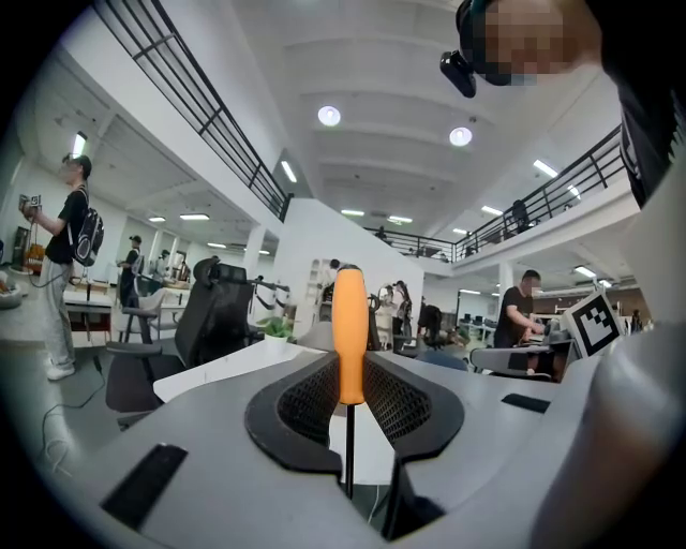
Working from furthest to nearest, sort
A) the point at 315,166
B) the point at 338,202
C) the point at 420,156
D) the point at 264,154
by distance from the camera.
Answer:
1. the point at 338,202
2. the point at 315,166
3. the point at 420,156
4. the point at 264,154

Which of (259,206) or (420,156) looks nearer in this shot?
(259,206)

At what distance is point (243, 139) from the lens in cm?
226.4

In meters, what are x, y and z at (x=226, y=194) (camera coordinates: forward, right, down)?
(2.215, -2.030, -1.350)

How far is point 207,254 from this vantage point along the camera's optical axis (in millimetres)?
5577

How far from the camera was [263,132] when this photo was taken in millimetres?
2793

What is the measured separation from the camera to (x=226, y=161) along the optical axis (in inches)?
86.33

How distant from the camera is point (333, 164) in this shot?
18.208 feet

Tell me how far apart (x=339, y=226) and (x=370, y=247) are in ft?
3.24

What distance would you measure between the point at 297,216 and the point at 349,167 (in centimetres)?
319.5

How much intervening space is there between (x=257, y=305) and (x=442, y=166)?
695.3cm

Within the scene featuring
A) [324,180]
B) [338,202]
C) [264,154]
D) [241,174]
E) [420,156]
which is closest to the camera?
[241,174]

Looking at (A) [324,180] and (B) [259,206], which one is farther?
(A) [324,180]

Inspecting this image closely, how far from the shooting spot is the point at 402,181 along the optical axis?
18.896 ft

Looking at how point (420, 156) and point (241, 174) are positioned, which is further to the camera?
point (420, 156)

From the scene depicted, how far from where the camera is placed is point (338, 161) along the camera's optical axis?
17.686ft

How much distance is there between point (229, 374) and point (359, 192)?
7614 mm

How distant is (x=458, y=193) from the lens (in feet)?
17.72

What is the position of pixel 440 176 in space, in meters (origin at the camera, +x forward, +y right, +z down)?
(5.048, 3.522, -3.680)

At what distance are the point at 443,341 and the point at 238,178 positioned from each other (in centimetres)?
507.9

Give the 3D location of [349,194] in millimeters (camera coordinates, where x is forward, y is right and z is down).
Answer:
(7058, 167, -3689)

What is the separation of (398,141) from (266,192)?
4.34 meters

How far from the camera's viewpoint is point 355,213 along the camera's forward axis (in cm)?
809.7
